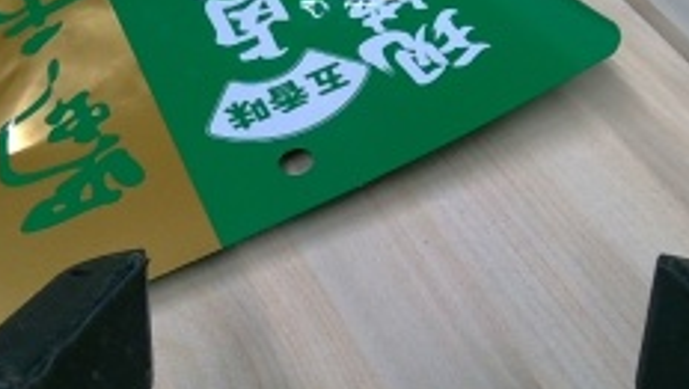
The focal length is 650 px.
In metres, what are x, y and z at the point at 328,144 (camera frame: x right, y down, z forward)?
(-0.004, -0.011, 0.150)

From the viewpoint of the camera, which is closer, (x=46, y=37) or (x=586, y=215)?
(x=586, y=215)

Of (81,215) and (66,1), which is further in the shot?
(66,1)

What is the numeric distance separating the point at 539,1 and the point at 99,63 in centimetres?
11.4

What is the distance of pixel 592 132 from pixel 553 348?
5.7 centimetres

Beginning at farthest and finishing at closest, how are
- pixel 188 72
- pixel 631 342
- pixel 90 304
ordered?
pixel 188 72
pixel 631 342
pixel 90 304

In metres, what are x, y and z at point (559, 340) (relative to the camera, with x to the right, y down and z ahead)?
(0.043, 0.029, 0.127)

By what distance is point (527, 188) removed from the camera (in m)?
0.147

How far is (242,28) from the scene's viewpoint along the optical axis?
0.168 m

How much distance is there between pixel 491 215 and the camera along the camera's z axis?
144 millimetres

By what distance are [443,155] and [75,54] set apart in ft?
0.320

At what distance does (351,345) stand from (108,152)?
0.073 m

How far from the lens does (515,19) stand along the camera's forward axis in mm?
167

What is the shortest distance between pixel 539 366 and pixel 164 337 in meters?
0.075

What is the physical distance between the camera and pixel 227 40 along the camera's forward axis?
16.6 centimetres

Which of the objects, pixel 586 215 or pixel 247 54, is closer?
pixel 586 215

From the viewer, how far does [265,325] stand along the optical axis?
13.1 cm

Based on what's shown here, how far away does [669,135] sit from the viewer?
6.08 inches

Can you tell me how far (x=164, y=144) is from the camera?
151mm

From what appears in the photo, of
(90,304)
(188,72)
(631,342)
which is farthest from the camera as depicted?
(188,72)

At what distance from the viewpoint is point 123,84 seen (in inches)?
6.34

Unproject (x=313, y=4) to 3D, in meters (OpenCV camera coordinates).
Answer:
(-0.008, -0.049, 0.171)

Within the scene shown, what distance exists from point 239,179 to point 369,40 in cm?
5.0
